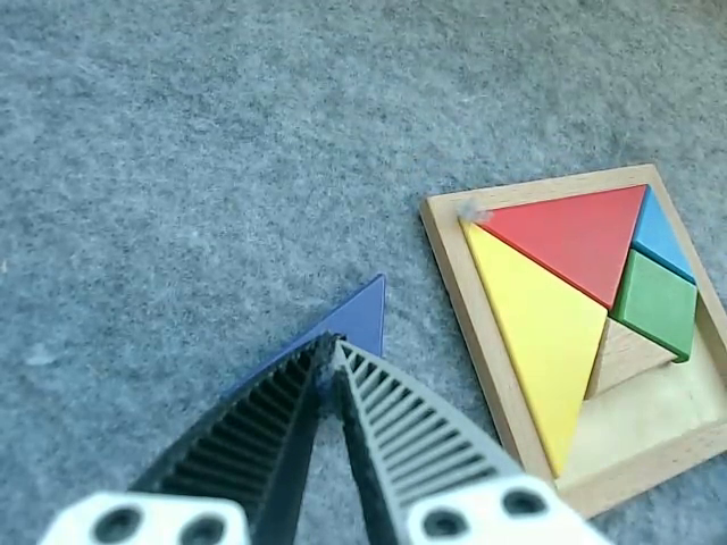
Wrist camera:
What's the camera depth reading for point [592, 402]? A rough figure will do.
around 18 cm
Please report the distance between the lens and the tray seen at [467, 307]. A rough figure will do.
around 18 cm
Distance, the tray seen at [467, 307] to the dark blue triangle seen at [358, 318]? A rough figure will do.
around 4 cm
From the camera, how far is the dark blue triangle seen at [358, 318]? A rough figure will do.
around 16 cm
the depth at point [574, 265]? A rough figure will do.
around 19 cm
Compare the depth of point [227, 414] and point [397, 186]; which is closer to the camera?
point [227, 414]
quick q: point [303, 235] farther from cam than point [74, 265]?
yes
Report the point-to-point distance between point [86, 209] and point [574, 265]. A rough figure will do.
around 17 cm
